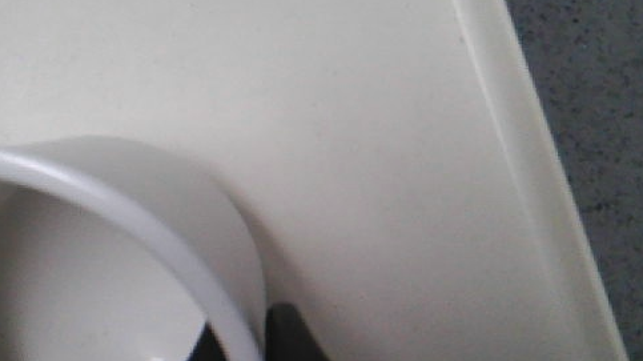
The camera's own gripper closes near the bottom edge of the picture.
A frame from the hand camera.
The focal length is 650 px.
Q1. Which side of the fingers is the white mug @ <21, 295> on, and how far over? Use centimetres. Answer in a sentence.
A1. Taken left-right from the claw, the white mug @ <21, 295> is located 6.2 centimetres left.

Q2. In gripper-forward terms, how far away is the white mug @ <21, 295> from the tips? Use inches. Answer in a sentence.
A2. The axial distance from the jaws to the white mug @ <21, 295> is 2.1 inches.

